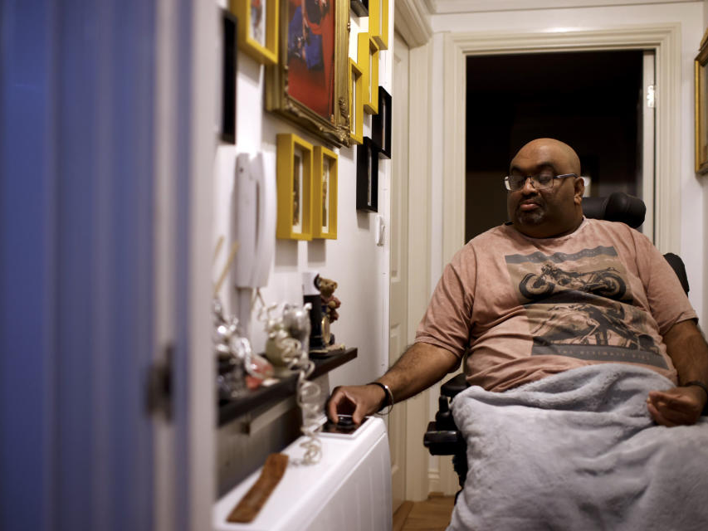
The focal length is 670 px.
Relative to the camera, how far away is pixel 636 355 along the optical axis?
1.58 meters

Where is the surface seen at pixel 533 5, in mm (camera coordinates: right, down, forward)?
(797, -1155, 2963)

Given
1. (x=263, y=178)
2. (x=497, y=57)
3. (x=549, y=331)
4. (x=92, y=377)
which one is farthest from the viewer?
(x=497, y=57)

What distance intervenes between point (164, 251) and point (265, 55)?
0.66 m

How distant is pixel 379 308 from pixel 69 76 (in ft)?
5.28

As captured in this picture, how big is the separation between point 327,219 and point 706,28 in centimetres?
219

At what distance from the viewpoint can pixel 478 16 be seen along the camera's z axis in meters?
3.02

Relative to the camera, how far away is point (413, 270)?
117 inches

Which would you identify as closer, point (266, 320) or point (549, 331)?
point (266, 320)

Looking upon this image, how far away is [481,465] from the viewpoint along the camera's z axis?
4.32ft

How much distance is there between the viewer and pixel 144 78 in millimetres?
534

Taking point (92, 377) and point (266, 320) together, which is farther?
point (266, 320)

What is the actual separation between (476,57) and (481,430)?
3.55 meters

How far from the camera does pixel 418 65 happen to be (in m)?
2.99

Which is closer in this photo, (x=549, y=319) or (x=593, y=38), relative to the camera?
(x=549, y=319)

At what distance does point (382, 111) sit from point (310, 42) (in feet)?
2.52

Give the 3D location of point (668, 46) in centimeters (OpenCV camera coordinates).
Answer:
(134, -93, 282)

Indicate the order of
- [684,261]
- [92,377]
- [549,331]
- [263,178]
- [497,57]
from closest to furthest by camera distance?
[92,377]
[263,178]
[549,331]
[684,261]
[497,57]

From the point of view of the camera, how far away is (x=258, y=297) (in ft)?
3.67

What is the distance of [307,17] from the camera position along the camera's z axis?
1302 mm

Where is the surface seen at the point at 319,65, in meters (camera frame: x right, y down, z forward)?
(-0.07, -0.41, 1.37)

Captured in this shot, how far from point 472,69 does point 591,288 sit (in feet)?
11.1

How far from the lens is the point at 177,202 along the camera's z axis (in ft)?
1.76
